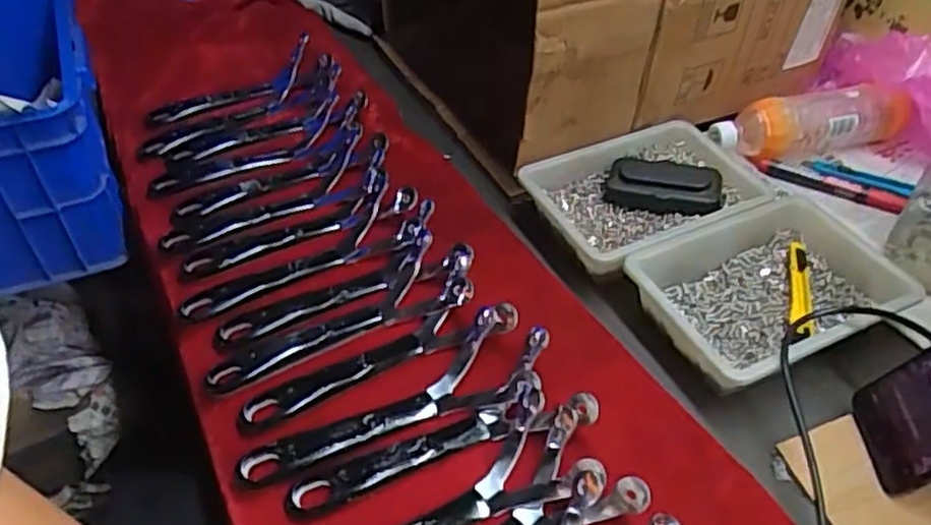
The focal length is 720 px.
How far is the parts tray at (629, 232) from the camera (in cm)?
70.3
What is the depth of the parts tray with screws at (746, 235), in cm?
61.3
